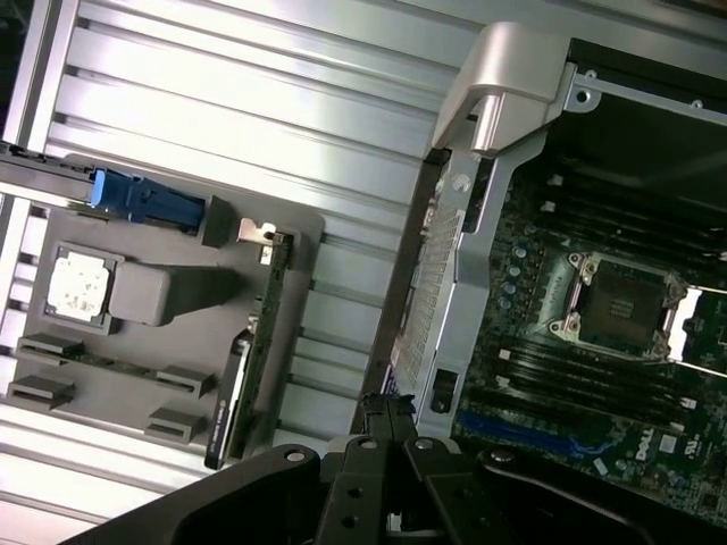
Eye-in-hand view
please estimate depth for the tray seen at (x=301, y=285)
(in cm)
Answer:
Looks like 36.2cm.
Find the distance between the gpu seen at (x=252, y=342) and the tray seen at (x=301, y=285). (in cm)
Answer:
8.7cm or so.
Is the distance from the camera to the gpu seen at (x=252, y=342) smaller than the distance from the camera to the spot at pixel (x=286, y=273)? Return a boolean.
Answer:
True
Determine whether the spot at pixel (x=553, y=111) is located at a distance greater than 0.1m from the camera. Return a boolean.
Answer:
True
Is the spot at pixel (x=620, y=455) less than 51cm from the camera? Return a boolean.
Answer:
True
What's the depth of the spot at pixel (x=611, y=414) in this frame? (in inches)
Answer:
Somewhere near 13.6in.
